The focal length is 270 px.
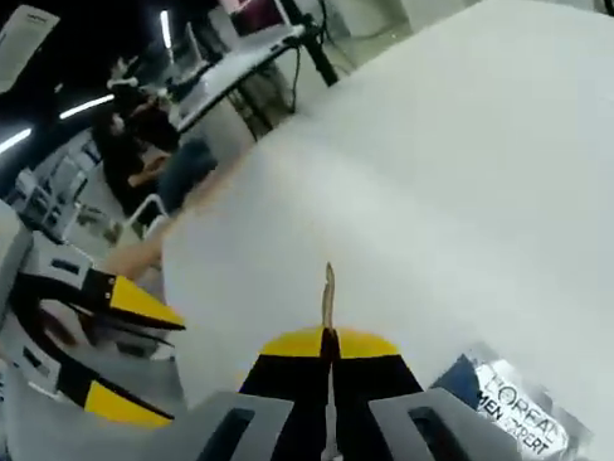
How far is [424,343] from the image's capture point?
150 mm

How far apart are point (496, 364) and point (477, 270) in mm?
68

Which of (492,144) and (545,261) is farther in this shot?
(492,144)

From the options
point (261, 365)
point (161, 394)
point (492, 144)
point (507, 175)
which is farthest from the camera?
point (161, 394)

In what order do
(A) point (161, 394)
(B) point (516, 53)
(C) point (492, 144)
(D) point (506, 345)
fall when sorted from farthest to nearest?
(B) point (516, 53)
(A) point (161, 394)
(C) point (492, 144)
(D) point (506, 345)

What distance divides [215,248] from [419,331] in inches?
10.34

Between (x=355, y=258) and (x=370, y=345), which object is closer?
(x=370, y=345)

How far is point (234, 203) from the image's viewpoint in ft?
1.22

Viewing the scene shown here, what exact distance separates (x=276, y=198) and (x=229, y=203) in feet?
0.31

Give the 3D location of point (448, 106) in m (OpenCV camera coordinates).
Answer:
(0.168, -0.148, 0.263)

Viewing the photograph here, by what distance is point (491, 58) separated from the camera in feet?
0.90

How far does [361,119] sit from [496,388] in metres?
0.34

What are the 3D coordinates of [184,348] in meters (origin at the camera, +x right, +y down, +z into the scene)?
(-0.140, 0.134, 0.259)

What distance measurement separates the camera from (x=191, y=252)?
0.36 metres

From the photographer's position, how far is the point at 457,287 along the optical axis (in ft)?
0.52

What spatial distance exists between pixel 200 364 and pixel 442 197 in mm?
280

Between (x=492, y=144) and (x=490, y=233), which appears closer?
(x=490, y=233)

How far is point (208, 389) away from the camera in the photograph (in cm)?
21.1

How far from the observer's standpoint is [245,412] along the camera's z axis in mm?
56

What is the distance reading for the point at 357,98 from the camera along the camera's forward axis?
37.5 centimetres

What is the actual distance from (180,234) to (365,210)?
1.035ft

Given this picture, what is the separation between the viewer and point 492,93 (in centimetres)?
23.5

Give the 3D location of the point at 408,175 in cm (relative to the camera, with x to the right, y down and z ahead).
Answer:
(9.6, -5.2, 23.7)
